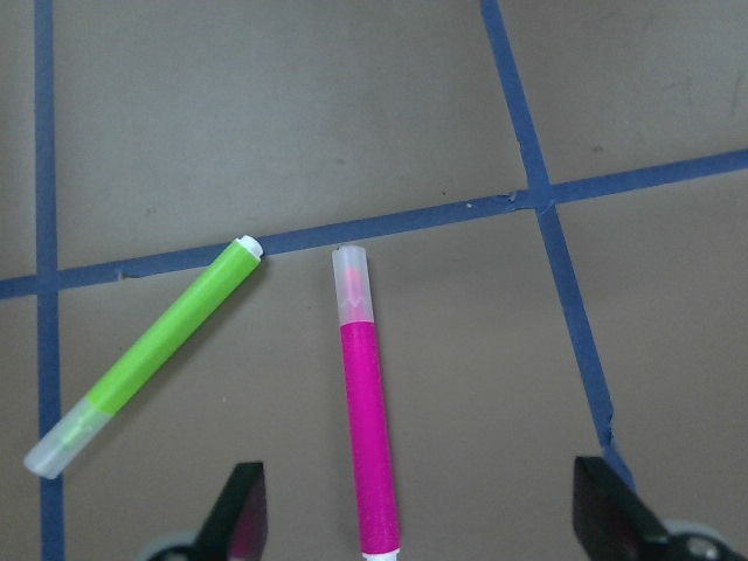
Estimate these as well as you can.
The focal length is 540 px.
**How much further along its pointing direction must the tool tip go to reach the level of the pink pen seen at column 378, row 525 in cm? Tell me briefly.**
Still 5.1 centimeters.

**is the pink pen on the gripper's right side**
No

**In the gripper's frame, what's the up/down move from the current aim to the pink pen in cm? Answer in a sentence.**
Nudge it 4.6 centimeters down.

